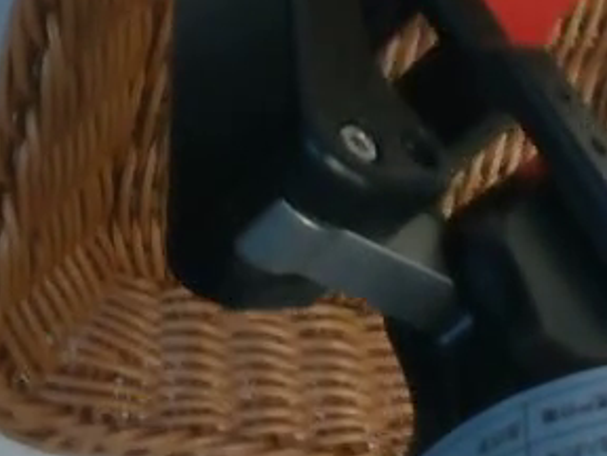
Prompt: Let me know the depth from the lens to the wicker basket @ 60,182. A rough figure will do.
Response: 13 in.

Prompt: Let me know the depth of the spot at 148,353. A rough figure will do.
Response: 15 in.

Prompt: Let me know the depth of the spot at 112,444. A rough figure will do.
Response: 14 in.

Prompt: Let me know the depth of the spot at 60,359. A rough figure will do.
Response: 14 in.

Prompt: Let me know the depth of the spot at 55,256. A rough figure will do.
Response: 14 in.

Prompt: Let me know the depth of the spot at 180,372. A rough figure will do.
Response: 15 in.

